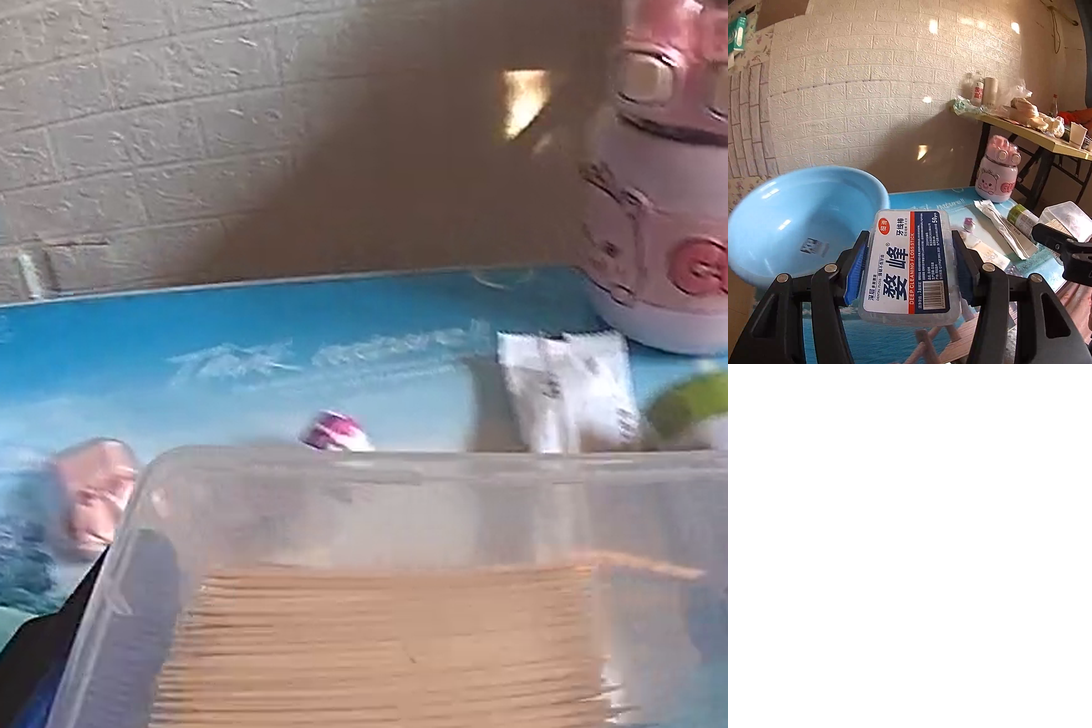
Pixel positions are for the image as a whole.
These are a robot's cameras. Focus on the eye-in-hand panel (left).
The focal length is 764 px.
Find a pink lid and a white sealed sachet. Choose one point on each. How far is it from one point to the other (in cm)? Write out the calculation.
Pink lid: at (706, 81), depth ≈ 26.6 cm
White sealed sachet: at (563, 397), depth ≈ 27.2 cm
Offset across the image ≈ 13.0 cm
Depth offset = 27.2 − 26.6 = 0.6 cm
Total distance = √(offset across the image² + depth offset²) = √(13.0² + 0.6²) = 13.0 cm
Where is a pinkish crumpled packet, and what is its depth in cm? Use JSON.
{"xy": [83, 494], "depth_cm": 23.9}
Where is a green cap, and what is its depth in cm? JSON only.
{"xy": [703, 399], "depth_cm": 23.5}
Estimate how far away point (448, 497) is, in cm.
10.6
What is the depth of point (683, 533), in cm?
10.4
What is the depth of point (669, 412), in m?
0.247
